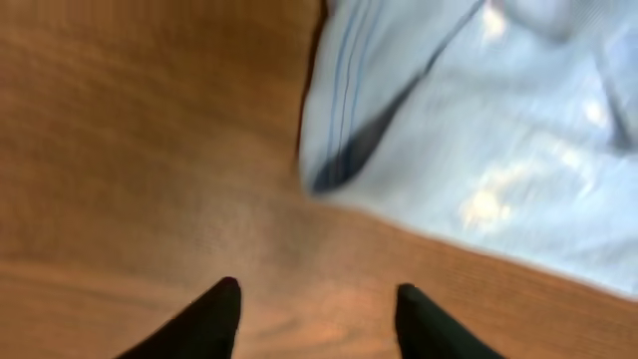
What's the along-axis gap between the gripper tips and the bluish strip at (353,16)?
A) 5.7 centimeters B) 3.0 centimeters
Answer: A) 5.7 centimeters
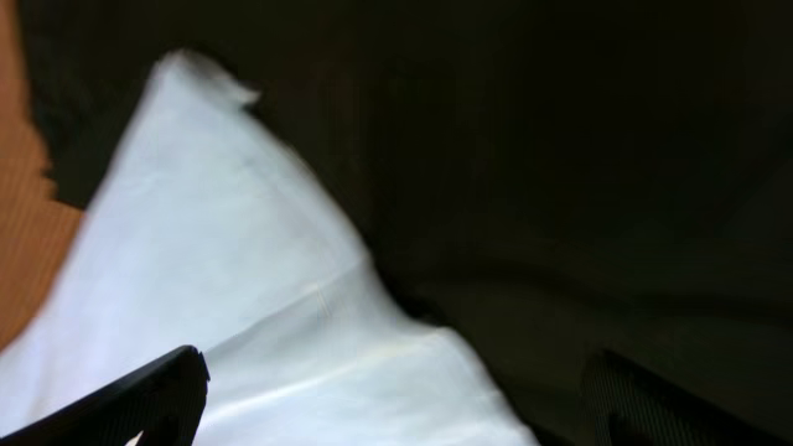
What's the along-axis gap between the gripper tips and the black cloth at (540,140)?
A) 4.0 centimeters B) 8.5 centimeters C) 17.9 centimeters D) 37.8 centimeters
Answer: B) 8.5 centimeters
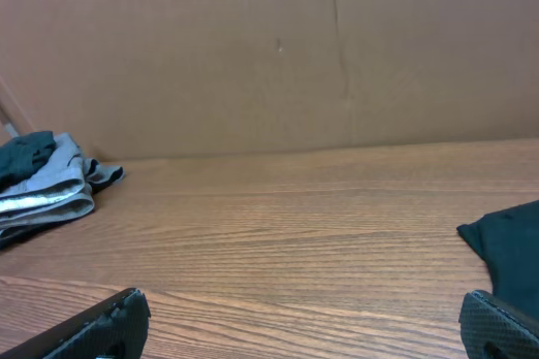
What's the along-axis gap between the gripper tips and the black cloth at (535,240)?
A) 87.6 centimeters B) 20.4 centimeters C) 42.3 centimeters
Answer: B) 20.4 centimeters
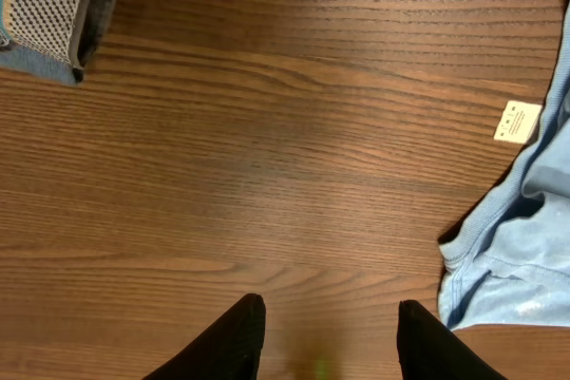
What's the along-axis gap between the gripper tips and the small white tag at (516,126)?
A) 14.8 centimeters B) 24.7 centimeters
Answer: A) 14.8 centimeters
